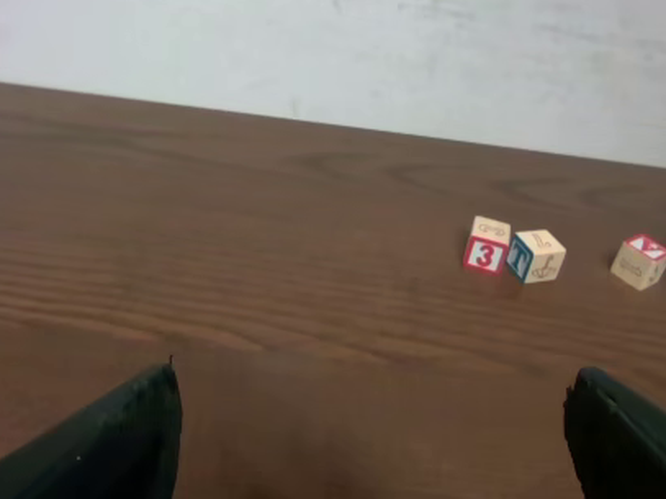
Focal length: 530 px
forward reach from fingertips to the lettered block at column 537, row 251	268 mm.
required lateral move for the lettered block at column 537, row 251	Right.
